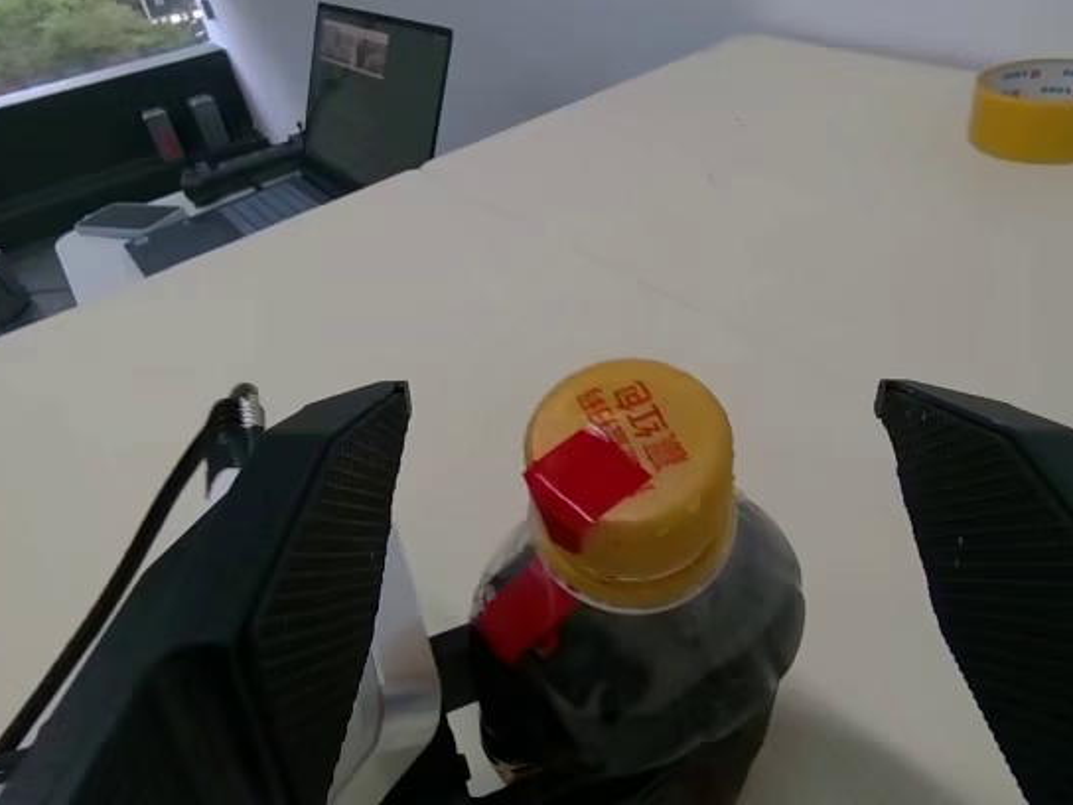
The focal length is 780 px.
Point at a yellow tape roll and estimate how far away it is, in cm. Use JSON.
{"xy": [1040, 109], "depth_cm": 45.6}
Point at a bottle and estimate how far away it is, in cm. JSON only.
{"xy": [642, 608], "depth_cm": 11.7}
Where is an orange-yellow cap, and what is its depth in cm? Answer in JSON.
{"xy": [663, 539], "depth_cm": 10.2}
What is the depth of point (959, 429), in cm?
8.5
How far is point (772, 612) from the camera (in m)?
0.135
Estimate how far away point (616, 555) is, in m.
0.104
